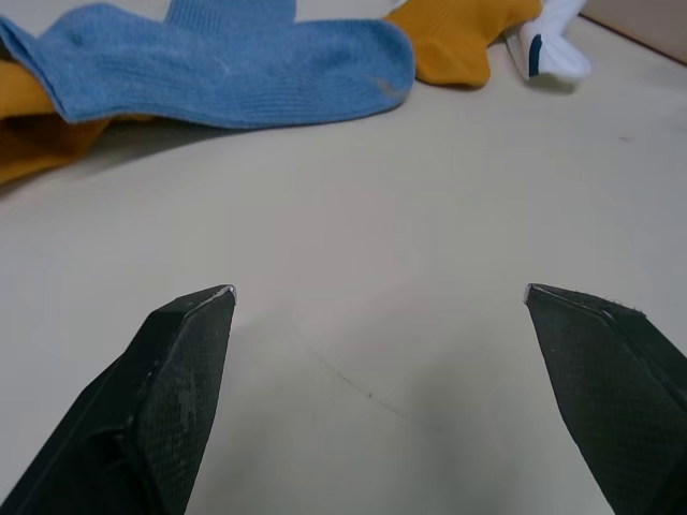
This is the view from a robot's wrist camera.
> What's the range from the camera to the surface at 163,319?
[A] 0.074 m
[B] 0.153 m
A
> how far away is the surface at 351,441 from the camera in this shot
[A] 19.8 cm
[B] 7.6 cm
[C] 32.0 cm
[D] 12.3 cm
D
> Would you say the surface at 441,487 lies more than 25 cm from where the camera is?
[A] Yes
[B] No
B
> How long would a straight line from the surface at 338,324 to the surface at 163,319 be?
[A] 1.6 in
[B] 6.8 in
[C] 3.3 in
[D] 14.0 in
C
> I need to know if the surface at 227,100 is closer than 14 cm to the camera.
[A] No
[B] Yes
A
